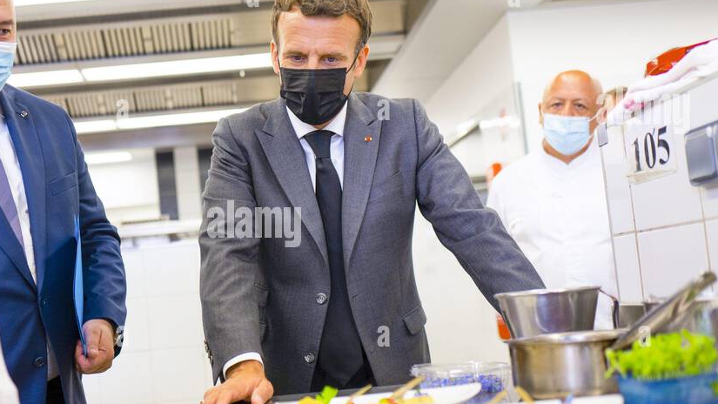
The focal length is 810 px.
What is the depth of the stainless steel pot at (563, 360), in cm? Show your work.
Endpoints: (507, 344), (619, 335)
Actual size ≈ 13.7 cm
Size in the image = √((619 - 507)² + (344 - 335)²) = 112 px
Distance = focal length · actual size / size in the image = 810 · 13.7 / 112 = 99.1 cm
